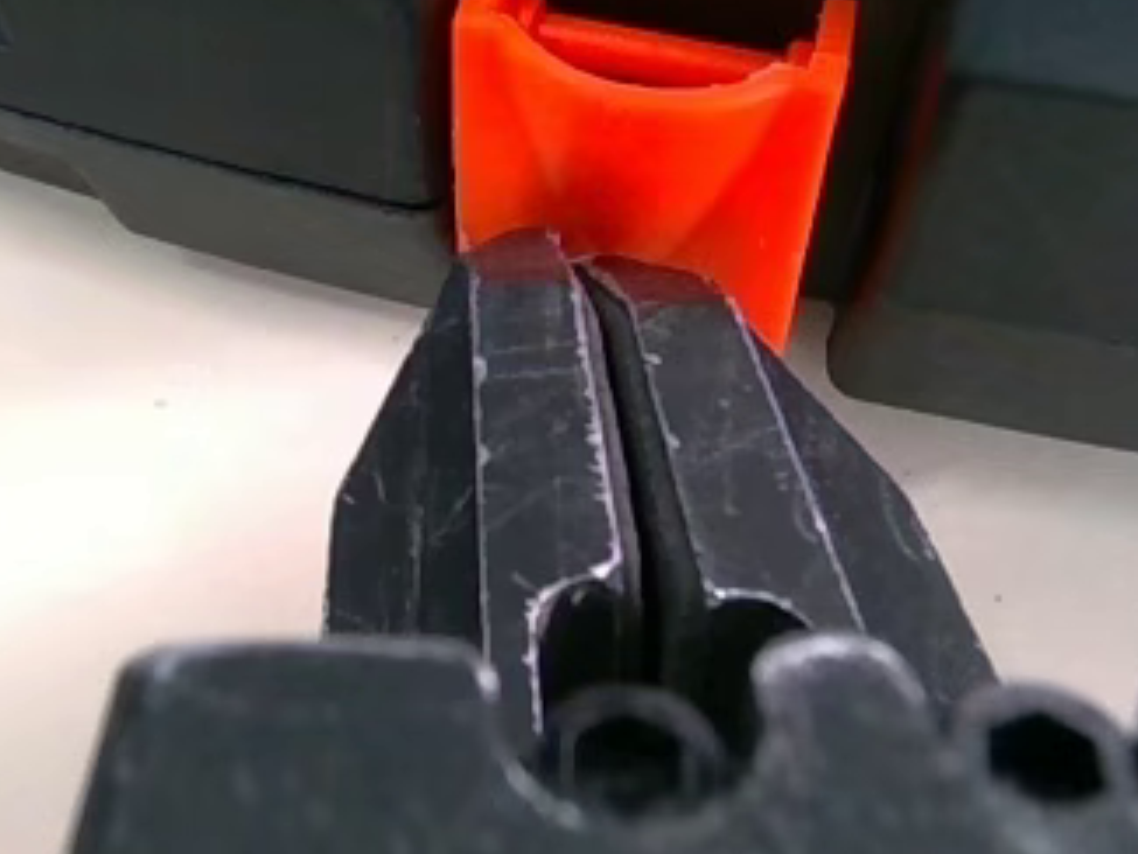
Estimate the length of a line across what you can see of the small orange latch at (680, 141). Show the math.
Physical size ≈ 2.6 cm
Edges: (450, 89), (823, 174)
Apparent size = sqrt((823 - 450)^2 + (174 - 89)^2) = 383 px
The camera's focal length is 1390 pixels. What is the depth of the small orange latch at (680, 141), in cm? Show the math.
Distance from the camera = focal length * physical size / apparent size = 1390 * 2.6 / 383 = 9.4 cm
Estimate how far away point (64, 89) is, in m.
0.120
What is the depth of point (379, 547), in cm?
6.5
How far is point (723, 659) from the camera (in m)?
0.060
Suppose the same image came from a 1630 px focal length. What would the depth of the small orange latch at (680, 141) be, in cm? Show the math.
Distance from the camera = focal length * physical size / apparent size = 1630 * 2.6 / 383 = 11.1 cm
